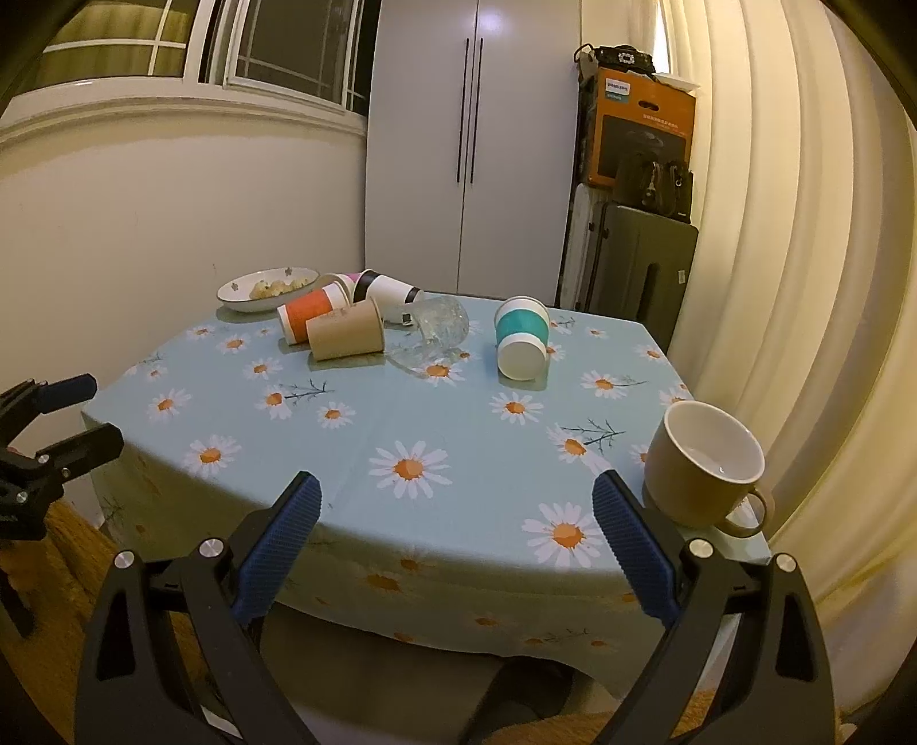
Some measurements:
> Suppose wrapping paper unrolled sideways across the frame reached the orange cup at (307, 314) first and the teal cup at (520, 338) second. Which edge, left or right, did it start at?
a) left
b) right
a)
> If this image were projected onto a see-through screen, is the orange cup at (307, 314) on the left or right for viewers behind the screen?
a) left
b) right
b)
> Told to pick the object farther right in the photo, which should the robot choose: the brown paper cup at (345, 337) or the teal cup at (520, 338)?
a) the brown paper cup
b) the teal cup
b)
